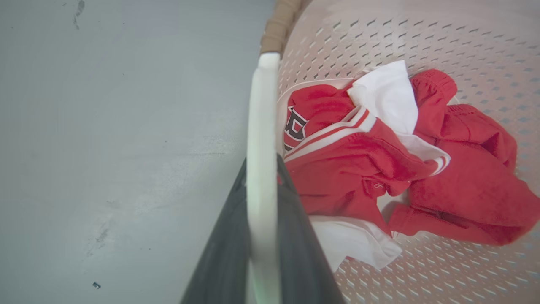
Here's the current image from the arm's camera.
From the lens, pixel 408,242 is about 0.246 metres away.
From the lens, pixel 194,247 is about 0.260 metres away.
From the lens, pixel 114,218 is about 0.254 metres away.
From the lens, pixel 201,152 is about 0.259 metres away.
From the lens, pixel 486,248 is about 0.214 metres away.
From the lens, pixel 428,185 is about 0.230 metres away.
